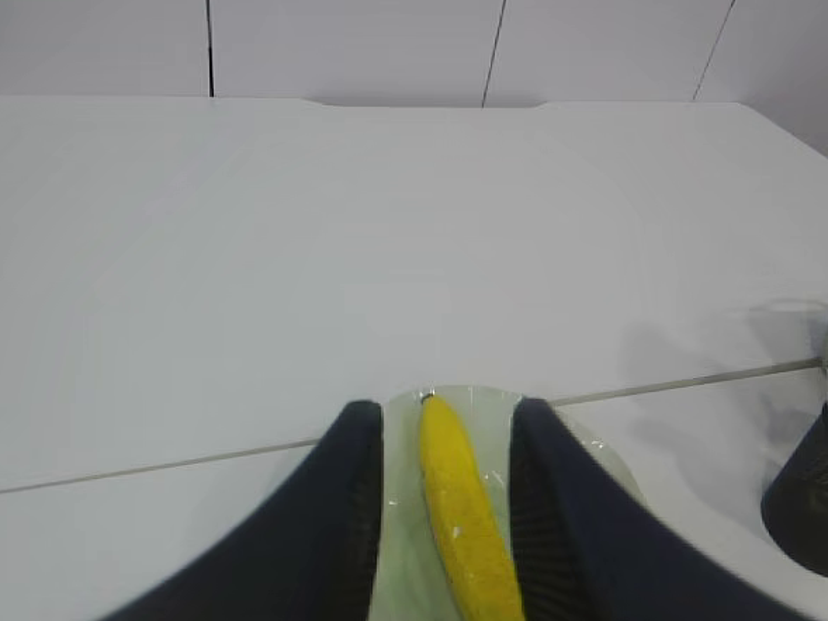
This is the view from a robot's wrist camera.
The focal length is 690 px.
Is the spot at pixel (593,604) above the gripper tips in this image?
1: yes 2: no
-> 2
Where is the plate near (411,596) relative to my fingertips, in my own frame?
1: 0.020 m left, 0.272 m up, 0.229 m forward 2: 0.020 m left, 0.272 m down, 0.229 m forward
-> 2
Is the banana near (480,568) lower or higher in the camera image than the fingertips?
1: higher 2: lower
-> 2
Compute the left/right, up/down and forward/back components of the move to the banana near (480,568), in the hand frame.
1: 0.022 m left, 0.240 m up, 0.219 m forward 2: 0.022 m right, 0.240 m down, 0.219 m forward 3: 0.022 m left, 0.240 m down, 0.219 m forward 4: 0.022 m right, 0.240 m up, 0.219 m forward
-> 2
